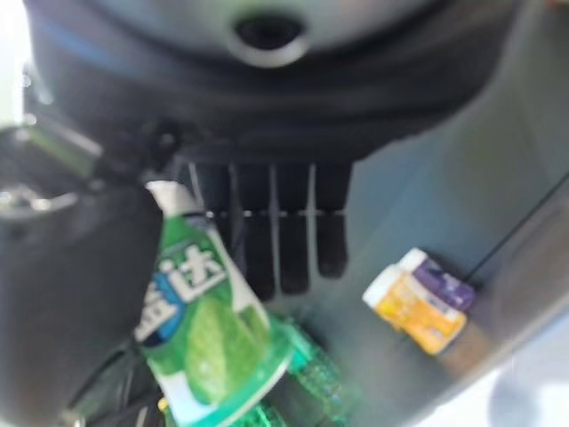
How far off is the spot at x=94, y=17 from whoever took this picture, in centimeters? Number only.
4.2

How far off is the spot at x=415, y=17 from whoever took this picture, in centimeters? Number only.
4.4

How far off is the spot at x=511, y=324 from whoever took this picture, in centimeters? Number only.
13.5

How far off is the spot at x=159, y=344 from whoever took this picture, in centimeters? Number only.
7.0

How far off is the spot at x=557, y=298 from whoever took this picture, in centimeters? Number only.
11.0

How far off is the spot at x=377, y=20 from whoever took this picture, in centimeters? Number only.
4.3

